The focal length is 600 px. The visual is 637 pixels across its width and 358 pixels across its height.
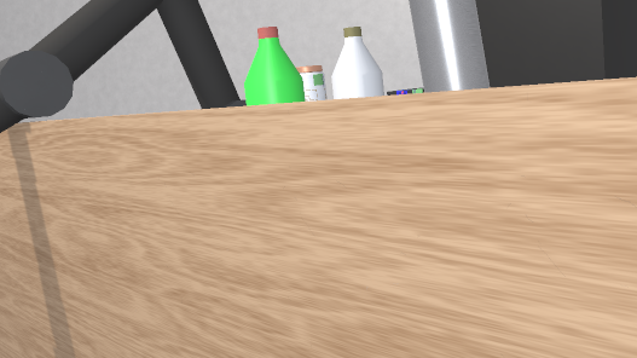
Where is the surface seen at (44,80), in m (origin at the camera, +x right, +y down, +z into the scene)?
(-0.385, -0.140, 0.882)

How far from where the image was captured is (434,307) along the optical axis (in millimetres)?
380

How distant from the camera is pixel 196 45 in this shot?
3.497 ft

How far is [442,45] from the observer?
686 millimetres

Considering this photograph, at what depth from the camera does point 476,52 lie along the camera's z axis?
2.266ft

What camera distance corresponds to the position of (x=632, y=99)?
26.6 centimetres

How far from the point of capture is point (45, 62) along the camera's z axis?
0.882 meters

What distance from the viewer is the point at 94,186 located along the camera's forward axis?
738 millimetres

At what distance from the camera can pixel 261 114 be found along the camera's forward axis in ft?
1.562

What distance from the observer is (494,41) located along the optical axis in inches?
77.21
